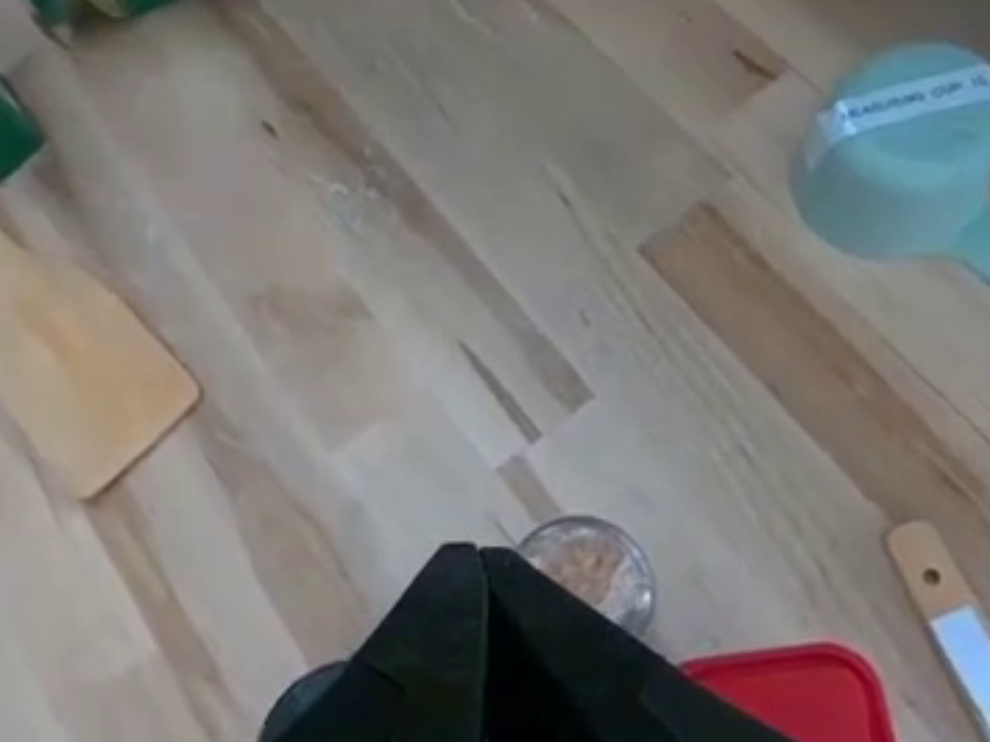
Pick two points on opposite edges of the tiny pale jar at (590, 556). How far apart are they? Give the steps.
Real size ≈ 3.5 cm
Edge pixels: (545, 524), (654, 602)
Apparent size = √((654 - 545)² + (602 - 524)²) = 134 px
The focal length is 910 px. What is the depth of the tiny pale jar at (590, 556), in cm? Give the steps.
Depth = focal length · real size / apparent size = 910 · 3.5 / 134 = 23.8 cm
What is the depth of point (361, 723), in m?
0.06
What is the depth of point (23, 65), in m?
0.42
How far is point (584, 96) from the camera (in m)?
0.34
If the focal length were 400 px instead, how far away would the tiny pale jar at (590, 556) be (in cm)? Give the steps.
Depth = focal length · real size / apparent size = 400 · 3.5 / 134 = 10.4 cm
